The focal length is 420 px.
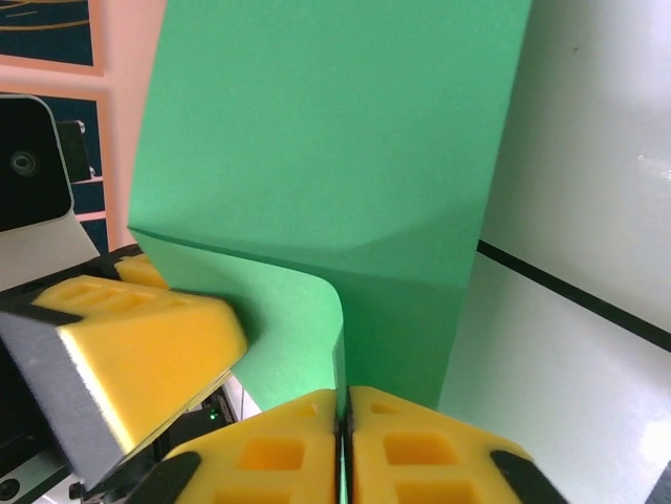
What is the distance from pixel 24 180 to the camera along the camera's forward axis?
0.457 ft

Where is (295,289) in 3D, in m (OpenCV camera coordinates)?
(-0.010, 0.008, 0.103)

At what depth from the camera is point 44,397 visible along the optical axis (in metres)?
0.118

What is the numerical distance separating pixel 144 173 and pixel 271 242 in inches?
1.54

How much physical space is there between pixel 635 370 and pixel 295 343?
0.268 ft

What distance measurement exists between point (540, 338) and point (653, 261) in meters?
0.036

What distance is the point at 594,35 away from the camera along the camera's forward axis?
0.319ft

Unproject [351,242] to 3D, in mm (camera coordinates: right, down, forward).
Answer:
(4, -3, 100)

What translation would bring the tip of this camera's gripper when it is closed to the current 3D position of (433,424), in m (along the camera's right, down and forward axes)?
(0.015, -0.006, -0.022)

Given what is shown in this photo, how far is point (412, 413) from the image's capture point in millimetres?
75

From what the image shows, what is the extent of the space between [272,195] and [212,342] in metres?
0.039

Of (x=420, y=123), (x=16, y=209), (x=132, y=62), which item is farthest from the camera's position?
(x=132, y=62)

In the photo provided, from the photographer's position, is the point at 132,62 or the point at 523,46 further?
the point at 132,62

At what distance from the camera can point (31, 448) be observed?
0.132 meters

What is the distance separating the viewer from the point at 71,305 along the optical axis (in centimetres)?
11.0

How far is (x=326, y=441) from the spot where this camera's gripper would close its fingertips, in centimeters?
2.7

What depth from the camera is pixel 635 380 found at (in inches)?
3.75

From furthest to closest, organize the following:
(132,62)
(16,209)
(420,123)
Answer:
(132,62) > (16,209) > (420,123)

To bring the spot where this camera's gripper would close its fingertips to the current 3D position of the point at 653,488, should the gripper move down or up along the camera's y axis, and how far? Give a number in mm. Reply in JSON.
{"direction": "down", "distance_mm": 19}

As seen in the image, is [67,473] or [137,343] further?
[67,473]

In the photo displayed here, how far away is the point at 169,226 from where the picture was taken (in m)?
0.109

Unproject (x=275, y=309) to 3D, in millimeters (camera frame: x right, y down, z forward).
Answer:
(-16, 14, 108)

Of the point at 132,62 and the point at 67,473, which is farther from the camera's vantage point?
the point at 132,62

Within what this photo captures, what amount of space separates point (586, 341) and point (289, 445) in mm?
81

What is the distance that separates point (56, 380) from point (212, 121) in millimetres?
80

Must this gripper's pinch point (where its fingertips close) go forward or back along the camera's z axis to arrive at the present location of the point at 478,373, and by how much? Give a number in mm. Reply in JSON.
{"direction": "forward", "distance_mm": 45}

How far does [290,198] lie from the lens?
4.00 inches
